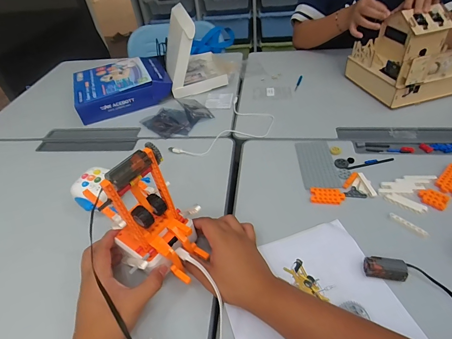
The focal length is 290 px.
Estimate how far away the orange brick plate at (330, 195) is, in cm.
48.9
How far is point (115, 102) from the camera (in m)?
0.776
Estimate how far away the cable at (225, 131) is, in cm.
64.9
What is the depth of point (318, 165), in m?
0.548
